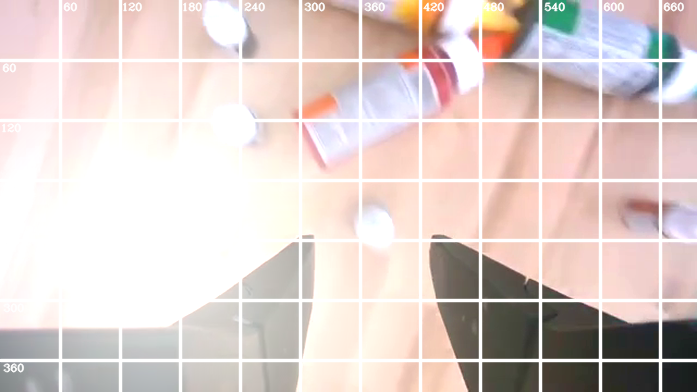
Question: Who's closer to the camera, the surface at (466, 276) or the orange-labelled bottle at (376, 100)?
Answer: The surface at (466, 276) is in front.

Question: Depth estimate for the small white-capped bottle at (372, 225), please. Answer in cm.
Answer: Estimated at 20.1 cm.

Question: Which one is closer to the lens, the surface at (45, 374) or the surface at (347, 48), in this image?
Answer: The closer one is the surface at (45, 374).

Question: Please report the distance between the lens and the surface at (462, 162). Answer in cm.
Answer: Roughly 20.4 cm.

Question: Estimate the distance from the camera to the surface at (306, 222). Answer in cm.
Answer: Somewhere near 20.3 cm.

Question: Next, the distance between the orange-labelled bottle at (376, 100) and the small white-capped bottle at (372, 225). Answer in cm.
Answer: About 7.1 cm apart.

